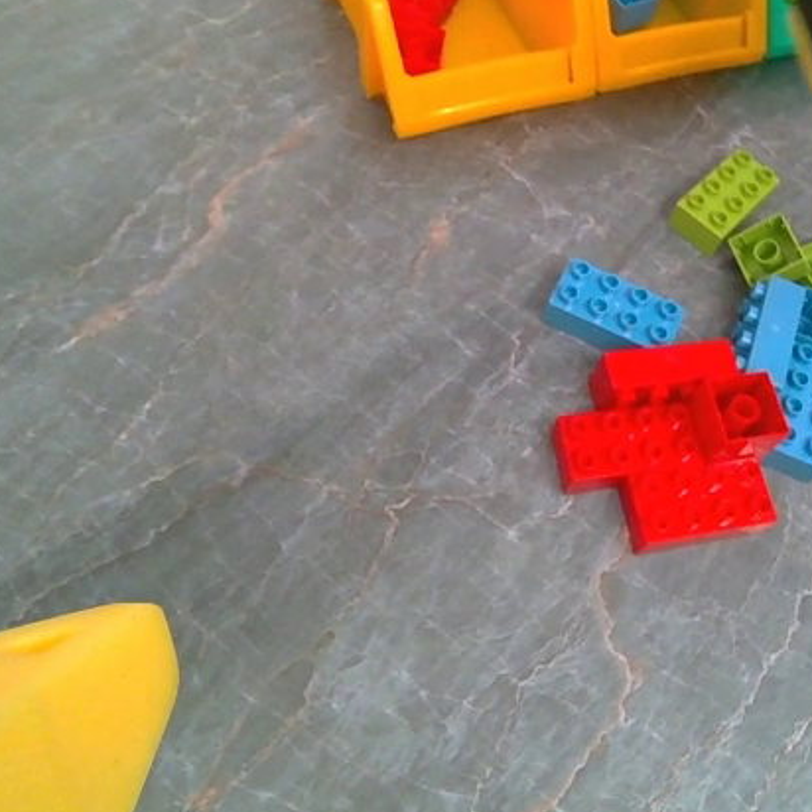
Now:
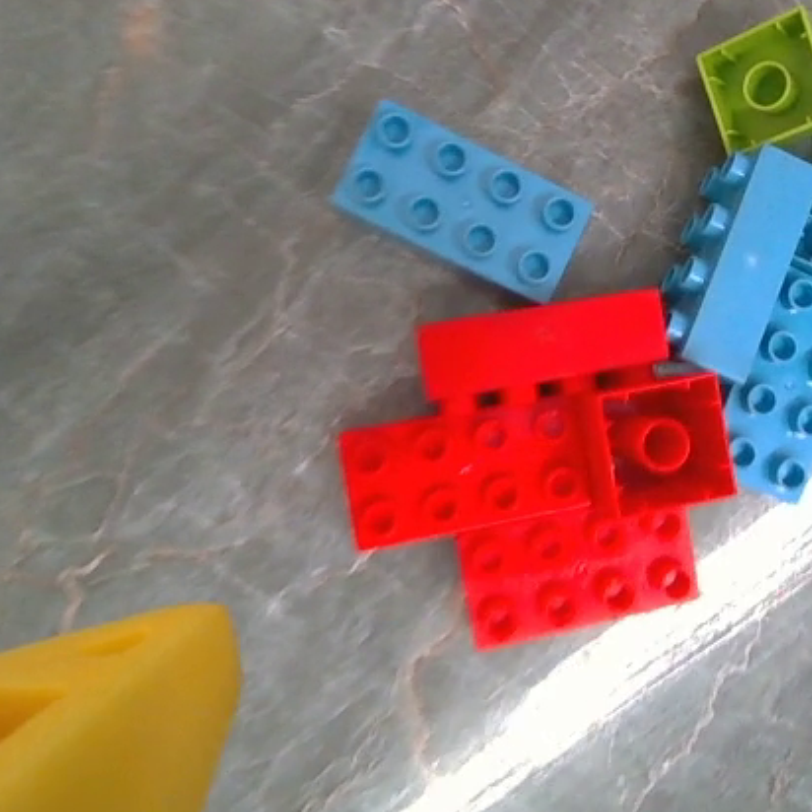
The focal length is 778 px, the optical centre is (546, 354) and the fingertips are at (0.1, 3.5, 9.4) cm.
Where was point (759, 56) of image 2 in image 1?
[761, 237]
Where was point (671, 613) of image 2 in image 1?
[758, 547]
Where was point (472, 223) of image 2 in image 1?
[624, 312]
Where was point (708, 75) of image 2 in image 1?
[735, 251]
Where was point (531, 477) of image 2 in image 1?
[669, 441]
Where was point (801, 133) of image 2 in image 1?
[790, 270]
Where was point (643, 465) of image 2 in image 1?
[736, 418]
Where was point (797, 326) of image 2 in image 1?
[806, 368]
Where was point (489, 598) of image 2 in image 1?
[652, 512]
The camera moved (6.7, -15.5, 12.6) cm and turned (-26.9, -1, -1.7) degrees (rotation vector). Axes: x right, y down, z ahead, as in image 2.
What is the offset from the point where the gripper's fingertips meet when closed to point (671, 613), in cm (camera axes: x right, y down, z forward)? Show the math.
Match in image 1: (758, 547)
Lens distortion: small
Corrected for the turn = (758, 547) rotated by (26.9, 1, 1.7) degrees = (771, 181)
Shift in y = 181 − 613 = -432 px
Pixels from centre = 181 − 354 = -173 px
Depth = (focal length × move down − pixels from centre × move ahead) / shift = (778 × (-15.5) − (-173) × 12.6) / (-432) = (-12059 − (-2179.8)) / (-432) = -9879.2 / (-432) = 22.9 cm
Right of the camera = (x − centre x) × depth / focal length = (671 − 546) × 22.9 / 778 = 3.7 cm
Down from the camera = (y − centre y) × depth / focal length = (613 − 354) × 22.9 / 778 = 7.6 cm
Offset = (right, down, depth) − fingertips = (3.7, 7.6, 22.9) − (0.1, 3.5, 9.4) = (3.6, 4.1, 13.5) cm
Would the fingertips close on that exact spot? no
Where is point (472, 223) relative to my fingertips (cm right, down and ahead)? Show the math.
Match in image 1: (624, 312)
Lens distortion: small
Corrected for the turn = (624, 312) rotated by (26.9, 1, 1.7) degrees = (658, -92)
Shift in y = -92 − 223 = -315 px
Pixels from centre = -92 − 354 = -446 px
Depth = (focal length × move down − pixels from centre × move ahead) / shift = (778 × (-15.5) − (-446) × 12.6) / (-315) = (-12059 − (-5619.6)) / (-315) = -6439.4 / (-315) = 20.4 cm
Right of the camera = (x − centre x) × depth / focal length = (472 − 546) × 20.4 / 778 = -1.9 cm
Down from the camera = (y − centre y) × depth / focal length = (223 − 354) × 20.4 / 778 = -3.4 cm
Offset = (right, down, depth) − fingertips = (-1.9, -3.4, 20.4) − (0.1, 3.5, 9.4) = (-2.0, -6.9, 11.0) cm
Would the fingertips close on that exact spot? no
